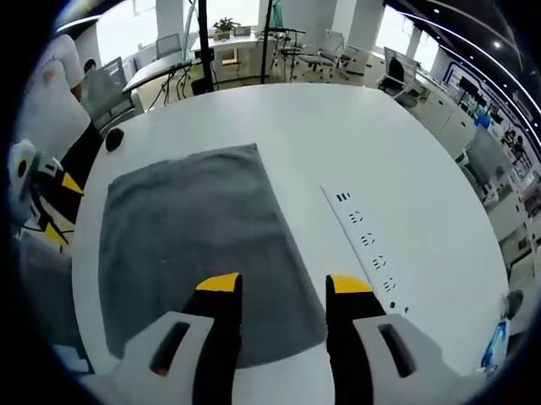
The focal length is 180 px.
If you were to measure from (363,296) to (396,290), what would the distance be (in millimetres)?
216

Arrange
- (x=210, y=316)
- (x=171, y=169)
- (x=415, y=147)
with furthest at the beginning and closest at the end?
(x=415, y=147)
(x=171, y=169)
(x=210, y=316)

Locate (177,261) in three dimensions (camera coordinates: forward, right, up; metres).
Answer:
(0.208, -0.140, -0.089)

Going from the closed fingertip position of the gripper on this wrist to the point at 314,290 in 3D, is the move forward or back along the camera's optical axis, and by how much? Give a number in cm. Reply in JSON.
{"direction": "forward", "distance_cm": 7.6}

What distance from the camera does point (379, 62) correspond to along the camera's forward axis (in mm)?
2209

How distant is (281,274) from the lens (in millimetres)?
214

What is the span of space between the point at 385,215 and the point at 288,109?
0.351 meters

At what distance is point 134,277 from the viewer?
0.595 feet

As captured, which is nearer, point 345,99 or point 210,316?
point 210,316

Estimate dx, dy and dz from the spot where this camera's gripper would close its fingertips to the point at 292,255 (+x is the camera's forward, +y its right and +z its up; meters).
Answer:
(0.101, 0.008, -0.022)

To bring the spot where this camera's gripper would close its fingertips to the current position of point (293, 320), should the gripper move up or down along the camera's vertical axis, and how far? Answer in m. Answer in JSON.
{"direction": "down", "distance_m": 0.097}

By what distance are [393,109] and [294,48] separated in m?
2.825

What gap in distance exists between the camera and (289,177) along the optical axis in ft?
1.000

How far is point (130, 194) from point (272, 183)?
0.279 m

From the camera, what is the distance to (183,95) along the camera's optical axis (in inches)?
77.70

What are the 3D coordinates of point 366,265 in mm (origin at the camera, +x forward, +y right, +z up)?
(226, 129, -101)

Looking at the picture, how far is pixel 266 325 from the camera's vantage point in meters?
0.176

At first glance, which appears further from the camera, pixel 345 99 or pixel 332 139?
pixel 345 99

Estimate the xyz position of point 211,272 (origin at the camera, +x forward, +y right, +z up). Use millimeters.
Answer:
(206, -87, -99)

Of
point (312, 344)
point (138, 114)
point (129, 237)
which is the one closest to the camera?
point (312, 344)

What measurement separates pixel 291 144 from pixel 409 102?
2092 mm

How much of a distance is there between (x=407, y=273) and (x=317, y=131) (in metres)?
0.350

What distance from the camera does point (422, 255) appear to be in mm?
233

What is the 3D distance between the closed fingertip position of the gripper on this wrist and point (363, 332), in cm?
8.6

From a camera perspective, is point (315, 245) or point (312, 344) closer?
point (312, 344)

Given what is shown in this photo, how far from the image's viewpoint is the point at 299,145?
35.4 cm

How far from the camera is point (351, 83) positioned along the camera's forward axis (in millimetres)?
2509
